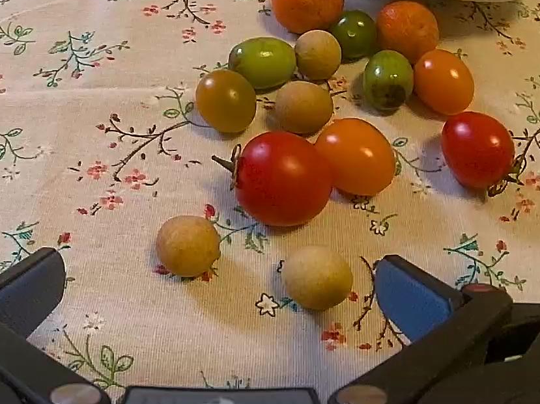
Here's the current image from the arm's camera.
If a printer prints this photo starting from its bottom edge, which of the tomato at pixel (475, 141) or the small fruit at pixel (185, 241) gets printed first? the small fruit
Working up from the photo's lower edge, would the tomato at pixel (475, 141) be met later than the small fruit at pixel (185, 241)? yes
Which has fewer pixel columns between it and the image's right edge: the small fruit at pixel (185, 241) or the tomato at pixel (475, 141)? the tomato
